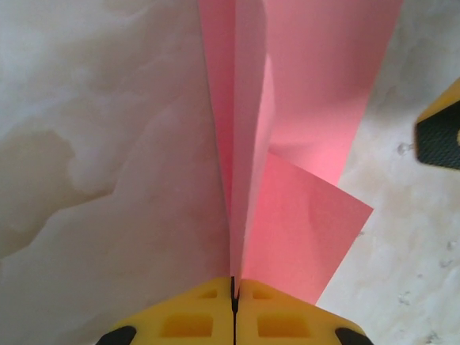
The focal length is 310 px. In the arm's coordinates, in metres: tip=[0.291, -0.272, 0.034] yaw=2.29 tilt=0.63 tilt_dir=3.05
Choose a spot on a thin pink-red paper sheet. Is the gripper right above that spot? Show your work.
Thin pink-red paper sheet: at (294, 55)
Spot straight below the gripper: (209, 274)
Error right in the image: about 0.034 m
Error up in the image: about 0.082 m
Image right, in the arm's axes = (cos(yaw), sin(yaw)) = (cos(2.29), sin(2.29)) = (-0.659, 0.752)
Image up, in the arm's axes = (-sin(yaw), cos(yaw)) = (-0.752, -0.659)
Move = error right * image right + error up * image up = 0.034 * (-0.659, 0.752) + 0.082 * (-0.752, -0.659) = (-0.084, -0.028) m
Goal = tip + move = (0.291, -0.272) + (-0.084, -0.028) = (0.207, -0.300) m
Distance to move = sqrt((-0.084)^2 + (-0.028)^2) = 0.089 m
Lined up (within 0.02 m)? 0.089 >= 0.02, so no
